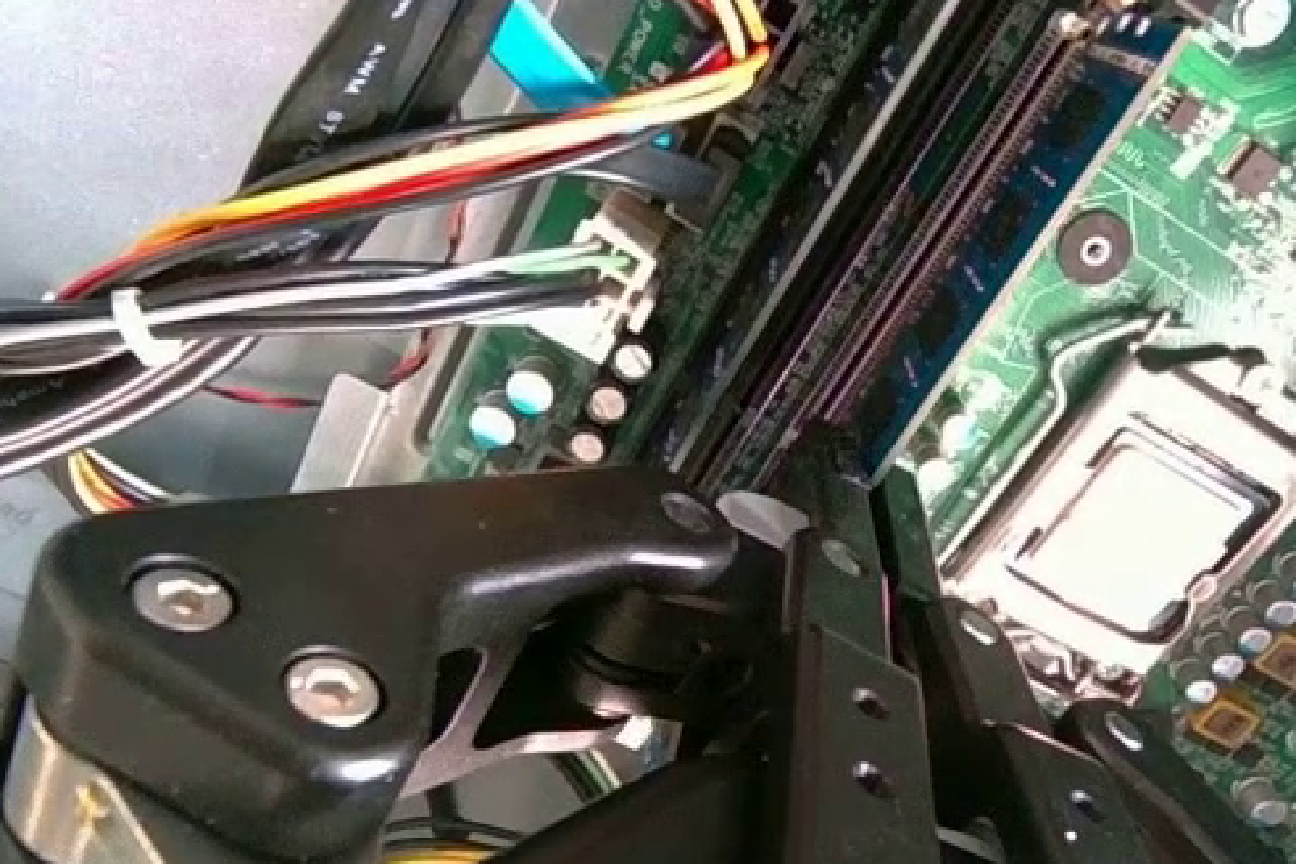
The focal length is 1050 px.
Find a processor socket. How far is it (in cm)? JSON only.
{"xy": [1134, 517], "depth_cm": 18.7}
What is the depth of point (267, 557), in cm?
8.2
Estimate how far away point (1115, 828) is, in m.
0.10
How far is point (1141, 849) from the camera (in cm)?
9.6
